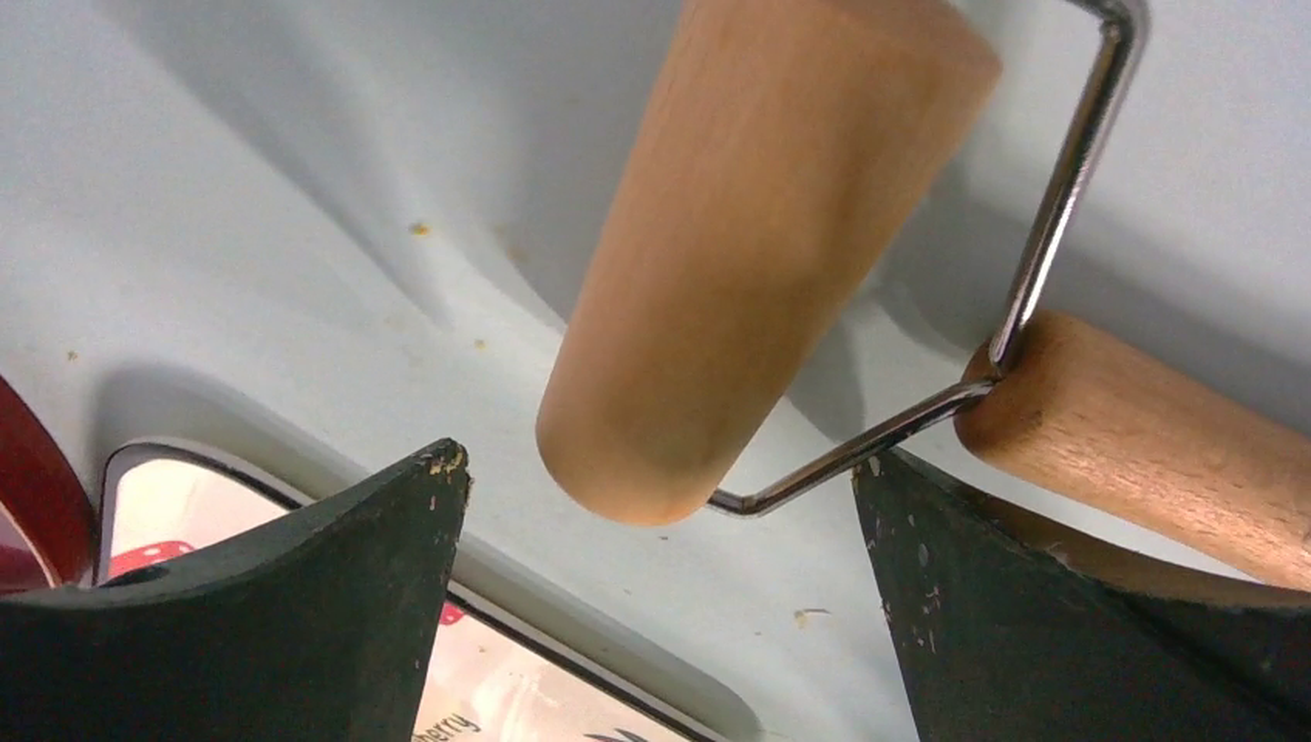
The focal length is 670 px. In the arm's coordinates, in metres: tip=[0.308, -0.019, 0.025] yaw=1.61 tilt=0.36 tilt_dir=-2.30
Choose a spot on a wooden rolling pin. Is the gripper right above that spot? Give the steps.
Wooden rolling pin: at (821, 93)
Where the gripper would land: (673, 413)
Gap right in the image ≈ 0.025 m
Gap up in the image ≈ 0.083 m
Image right, in the arm's axes = (cos(yaw), sin(yaw)) = (cos(1.61), sin(1.61)) = (-0.039, 0.999)
Image up, in the arm's axes = (-sin(yaw), cos(yaw)) = (-0.999, -0.039)
Move = gap right * image right + gap up * image up = 0.025 * (-0.039, 0.999) + 0.083 * (-0.999, -0.039) = (-0.084, 0.022) m
Target = tip + move = (0.308, -0.019) + (-0.084, 0.022) = (0.224, 0.003) m
Length of the move = sqrt((-0.084)^2 + 0.022^2) = 0.087 m
Lined up (within 0.02 m)? 0.087 >= 0.02, so no
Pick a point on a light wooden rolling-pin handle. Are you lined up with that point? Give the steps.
Light wooden rolling-pin handle: at (1095, 424)
Where the gripper would land: (673, 413)
Gap right in the image ≈ 0.074 m
Gap up in the image ≈ 0.033 m
Image right, in the arm's axes = (cos(yaw), sin(yaw)) = (cos(1.61), sin(1.61)) = (-0.039, 0.999)
Image up, in the arm's axes = (-sin(yaw), cos(yaw)) = (-0.999, -0.039)
Move = gap right * image right + gap up * image up = 0.074 * (-0.039, 0.999) + 0.033 * (-0.999, -0.039) = (-0.036, 0.073) m
Target = tip + move = (0.308, -0.019) + (-0.036, 0.073) = (0.272, 0.054) m
Length of the move = sqrt((-0.036)^2 + 0.073^2) = 0.081 m
Lined up (within 0.02 m)? 0.081 >= 0.02, so no
